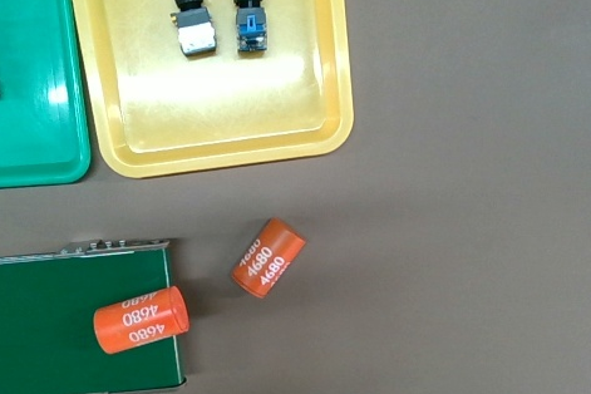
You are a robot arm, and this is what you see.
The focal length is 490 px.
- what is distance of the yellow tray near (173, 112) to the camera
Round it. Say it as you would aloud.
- Fifty-two centimetres
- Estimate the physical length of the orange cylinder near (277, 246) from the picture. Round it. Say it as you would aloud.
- Eight centimetres
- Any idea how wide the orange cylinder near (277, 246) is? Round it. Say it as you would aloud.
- Four centimetres
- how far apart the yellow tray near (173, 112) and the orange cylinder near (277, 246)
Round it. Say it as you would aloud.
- Eighteen centimetres
